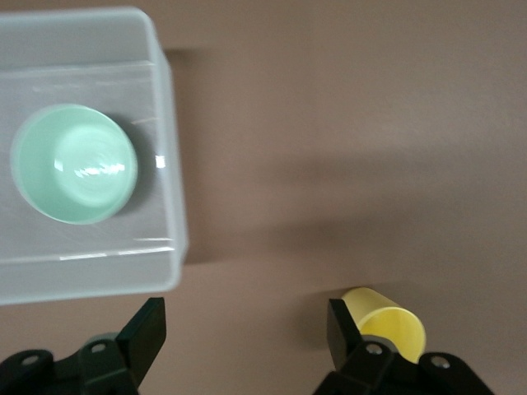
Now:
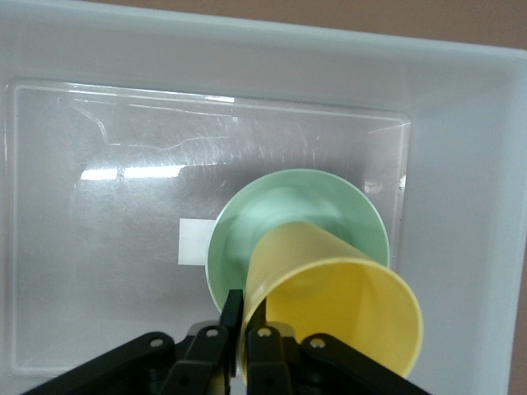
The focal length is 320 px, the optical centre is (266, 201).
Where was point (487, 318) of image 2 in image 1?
[164, 178]
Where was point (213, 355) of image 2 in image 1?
on the gripper
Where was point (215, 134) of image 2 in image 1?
[31, 95]
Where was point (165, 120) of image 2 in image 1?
out of view
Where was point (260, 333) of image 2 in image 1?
on the gripper
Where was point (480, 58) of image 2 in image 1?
[109, 15]
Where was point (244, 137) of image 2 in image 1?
[51, 95]
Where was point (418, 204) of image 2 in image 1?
[173, 123]
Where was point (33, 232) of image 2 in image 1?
out of view
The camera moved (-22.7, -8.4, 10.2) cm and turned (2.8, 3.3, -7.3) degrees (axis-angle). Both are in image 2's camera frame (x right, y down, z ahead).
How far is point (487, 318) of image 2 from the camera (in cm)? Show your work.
Same point in image 1: (164, 178)
Lens distortion: small
Corrected for the turn = (164, 178) rotated by (-2.8, -3.3, 7.3) degrees = (147, 179)
Disparity in x = 147 - 487 = -340 px
Pixels from centre = 147 - 266 = -119 px
Depth = (focal length * move right - pixels from centre * move ahead) / disparity = (320 * (-22.7) - (-119) * 10.2) / (-340) = (-7264 - (-1213.8)) / (-340) = -6050.2 / (-340) = 17.8 cm
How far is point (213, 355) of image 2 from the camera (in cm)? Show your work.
Same point in image 1: it moves with the camera, so can't triangulate
Depth ≈ 10.3 cm
